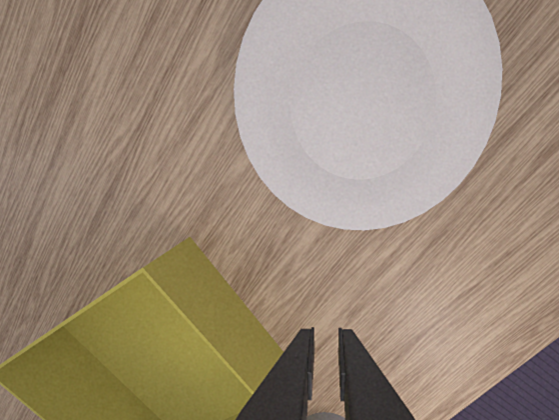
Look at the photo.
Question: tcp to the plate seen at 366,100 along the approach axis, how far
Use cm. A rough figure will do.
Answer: 19

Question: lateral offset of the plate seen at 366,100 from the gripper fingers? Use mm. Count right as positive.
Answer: 39

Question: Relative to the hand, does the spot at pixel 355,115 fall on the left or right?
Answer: right

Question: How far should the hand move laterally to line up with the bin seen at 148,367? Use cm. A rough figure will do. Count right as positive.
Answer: -26

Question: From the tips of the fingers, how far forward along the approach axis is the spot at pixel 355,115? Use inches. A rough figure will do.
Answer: 8

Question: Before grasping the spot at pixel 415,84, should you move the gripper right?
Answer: Yes

